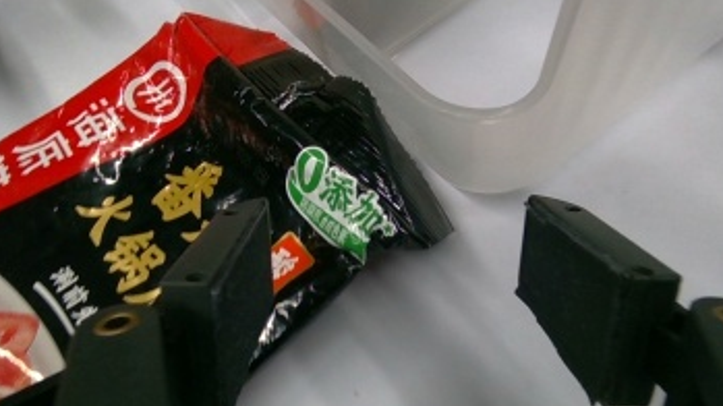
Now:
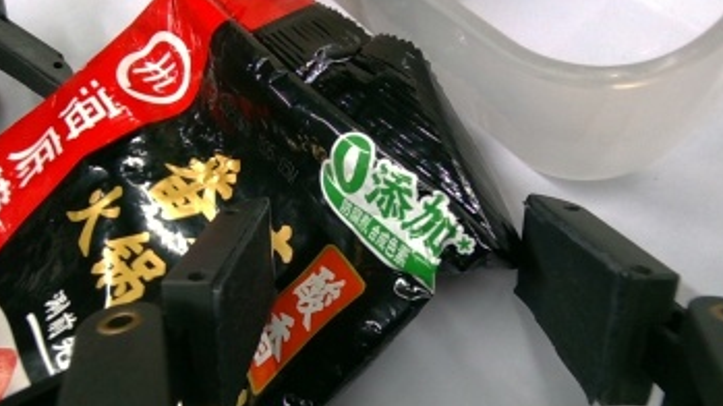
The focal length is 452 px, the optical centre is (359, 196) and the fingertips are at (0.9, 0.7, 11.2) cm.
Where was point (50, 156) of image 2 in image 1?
[58, 156]
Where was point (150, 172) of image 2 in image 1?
[148, 177]
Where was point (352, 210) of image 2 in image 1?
[309, 205]
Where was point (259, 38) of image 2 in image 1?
[244, 72]
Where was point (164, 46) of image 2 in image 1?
[164, 73]
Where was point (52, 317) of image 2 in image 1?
[63, 289]
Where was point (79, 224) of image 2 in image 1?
[91, 220]
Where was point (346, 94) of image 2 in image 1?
[310, 119]
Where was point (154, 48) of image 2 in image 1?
[155, 74]
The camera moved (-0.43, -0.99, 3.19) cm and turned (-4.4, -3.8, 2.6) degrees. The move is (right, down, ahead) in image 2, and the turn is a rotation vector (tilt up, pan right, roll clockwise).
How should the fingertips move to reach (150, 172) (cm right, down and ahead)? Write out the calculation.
Same point in image 1: (148, 177)
Lens distortion: small
Corrected for the turn = (148, 177) rotated by (4.4, 3.8, -2.6) degrees = (181, 152)
Disparity in x = 181 - 150 = 31 px
Pixels from centre = 181 - 359 = -178 px
Depth = (focal length · move right - pixels from centre · move ahead) / disparity = (452 · (-0.43) - (-178) · 3.19) / 31 = (-194.36 - (-567.82)) / 31 = 373.46 / 31 = 12.0 cm
Right of the camera = (x - centre x) · depth / focal length = (150 - 359) · 12.0 / 452 = -5.5 cm
Down from the camera = (y - centre y) · depth / focal length = (172 - 196) · 12.0 / 452 = -0.6 cm
Offset = (right, down, depth) - fingertips = (-5.5, -0.6, 12.0) - (0.9, 0.7, 11.2) = (-6.4, -1.3, 0.8) cm
Between the fingers? no
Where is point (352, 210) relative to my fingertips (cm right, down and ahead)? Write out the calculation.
Same point in image 1: (309, 205)
Lens distortion: small
Corrected for the turn = (309, 205) rotated by (4.4, 3.8, -2.6) degrees = (339, 172)
Disparity in y = 172 - 210 = -38 px
Pixels from centre = 172 - 196 = -24 px
Depth = (focal length · move down - pixels from centre · move ahead) / disparity = (452 · (-0.99) - (-24) · 3.19) / (-38) = (-447.48 - (-76.56)) / (-38) = -370.92 / (-38) = 9.8 cm
Right of the camera = (x - centre x) · depth / focal length = (352 - 359) · 9.8 / 452 = -0.2 cm
Down from the camera = (y - centre y) · depth / focal length = (210 - 196) · 9.8 / 452 = 0.3 cm
Offset = (right, down, depth) - fingertips = (-0.2, 0.3, 9.8) - (0.9, 0.7, 11.2) = (-1.1, -0.4, -1.4) cm
Between the fingers? yes
